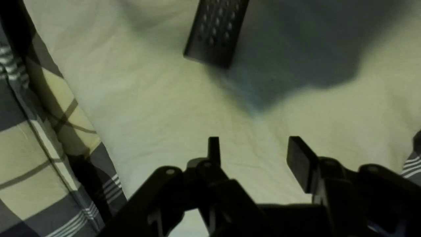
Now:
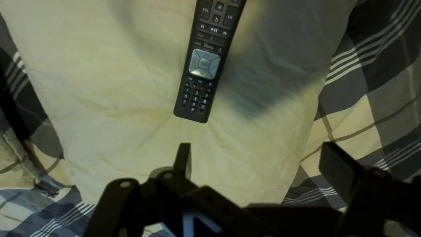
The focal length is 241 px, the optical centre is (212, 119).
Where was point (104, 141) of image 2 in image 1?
out of view
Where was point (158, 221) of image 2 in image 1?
on the gripper
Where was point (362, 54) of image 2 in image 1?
out of view
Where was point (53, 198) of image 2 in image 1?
out of view
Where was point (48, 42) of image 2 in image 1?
hidden
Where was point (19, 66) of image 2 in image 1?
[114, 184]
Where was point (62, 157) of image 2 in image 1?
out of view
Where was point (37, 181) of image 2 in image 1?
out of view
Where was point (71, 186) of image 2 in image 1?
out of view
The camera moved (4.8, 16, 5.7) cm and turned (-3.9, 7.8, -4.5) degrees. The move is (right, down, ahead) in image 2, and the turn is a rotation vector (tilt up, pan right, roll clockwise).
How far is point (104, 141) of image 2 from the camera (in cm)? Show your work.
Same point in image 1: out of view, so can't triangulate
Depth ≈ 39.6 cm
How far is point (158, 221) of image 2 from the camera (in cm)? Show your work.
Same point in image 1: it moves with the camera, so can't triangulate
Depth ≈ 11.8 cm
